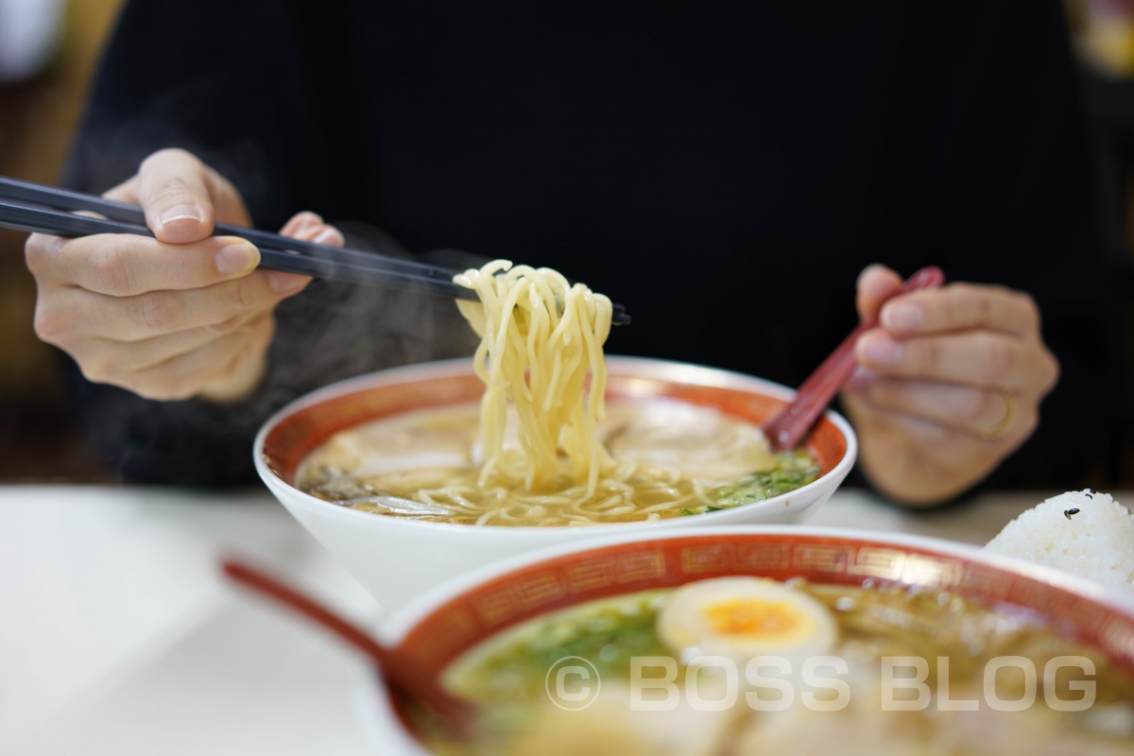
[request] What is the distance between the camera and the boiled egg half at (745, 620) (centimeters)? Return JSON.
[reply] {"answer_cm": 34.2}
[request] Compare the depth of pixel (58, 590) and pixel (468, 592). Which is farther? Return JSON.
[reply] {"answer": "pixel (58, 590)"}
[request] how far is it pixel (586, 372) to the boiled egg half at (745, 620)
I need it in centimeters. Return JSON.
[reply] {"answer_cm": 16.2}
